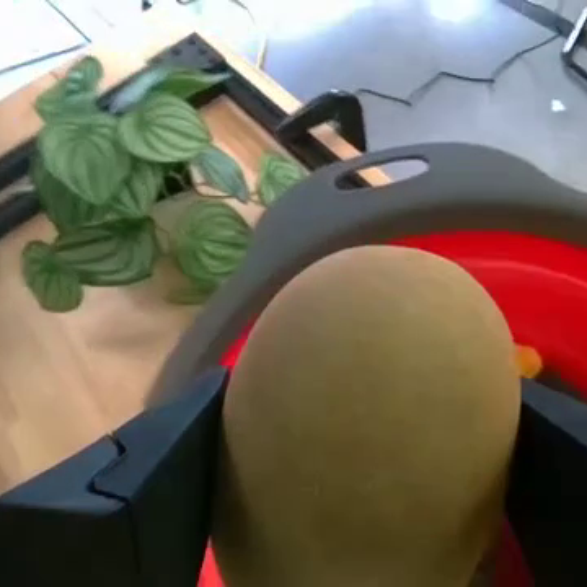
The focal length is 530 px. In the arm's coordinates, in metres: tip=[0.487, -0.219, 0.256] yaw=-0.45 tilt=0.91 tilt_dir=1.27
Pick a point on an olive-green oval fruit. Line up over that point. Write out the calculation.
Olive-green oval fruit: at (374, 397)
Where the gripper would land: (361, 382)
Error right in the picture ≈ 0.005 m
Error up in the picture ≈ -0.014 m
Picture right, in the arm's axes = (cos(yaw), sin(yaw)) = (cos(-0.45), sin(-0.45)) = (0.900, -0.435)
Picture up, in the arm's axes = (-sin(yaw), cos(yaw)) = (0.435, 0.900)
Move = error right · picture right + error up · picture up = 0.005 · (0.900, -0.435) + (-0.014) · (0.435, 0.900) = (-0.002, -0.015) m
New position = tip + move = (0.487, -0.219) + (-0.002, -0.015) = (0.485, -0.234) m
Length of the move = √((-0.002)² + (-0.015)²) = 0.015 m
Lined up before the move (within 0.02 m)? 0.015 < 0.02, so yes
